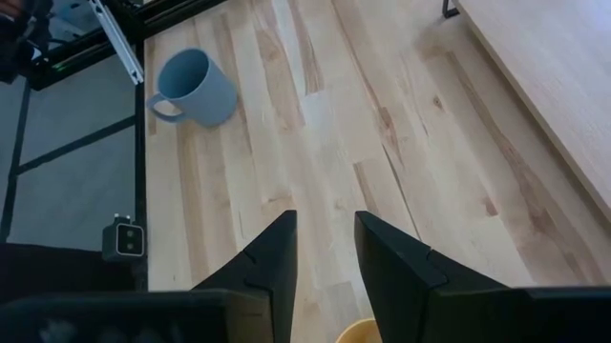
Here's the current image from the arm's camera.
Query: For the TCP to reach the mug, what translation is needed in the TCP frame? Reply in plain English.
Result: 14.1 cm left, 1.0 cm up and 34.6 cm forward in the gripper frame.
